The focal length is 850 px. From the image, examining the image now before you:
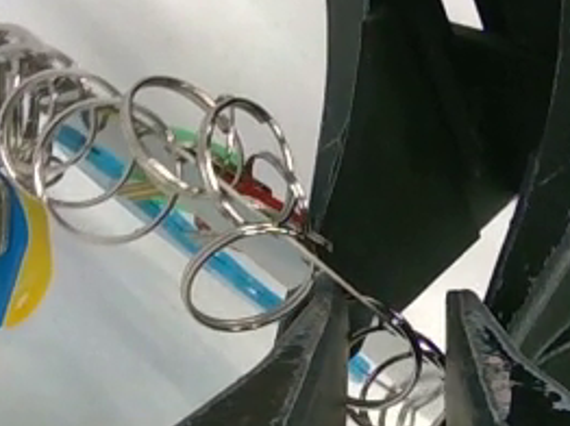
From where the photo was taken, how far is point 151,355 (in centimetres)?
28.0

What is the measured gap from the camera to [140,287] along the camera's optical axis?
289 mm

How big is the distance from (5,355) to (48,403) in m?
0.02

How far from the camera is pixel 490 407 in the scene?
9.0 cm

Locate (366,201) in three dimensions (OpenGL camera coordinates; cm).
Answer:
(1.9, 0.3, -19.2)

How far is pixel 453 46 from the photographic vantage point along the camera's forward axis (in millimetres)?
194

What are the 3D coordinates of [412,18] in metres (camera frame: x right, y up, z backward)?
(0.028, 0.043, -0.185)

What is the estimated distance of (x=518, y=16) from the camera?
0.566ft

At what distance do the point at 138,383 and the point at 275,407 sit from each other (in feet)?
0.61

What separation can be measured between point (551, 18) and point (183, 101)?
0.19 meters

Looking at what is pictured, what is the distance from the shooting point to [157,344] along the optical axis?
11.13 inches

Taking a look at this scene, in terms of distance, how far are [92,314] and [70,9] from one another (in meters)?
0.12

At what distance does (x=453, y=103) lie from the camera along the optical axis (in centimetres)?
19.9

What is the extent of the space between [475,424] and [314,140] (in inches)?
11.04

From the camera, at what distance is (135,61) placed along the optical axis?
0.34 metres

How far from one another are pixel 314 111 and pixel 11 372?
17.1 centimetres

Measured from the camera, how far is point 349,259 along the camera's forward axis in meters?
0.19

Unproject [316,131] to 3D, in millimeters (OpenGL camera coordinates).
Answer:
(14, 35, -366)
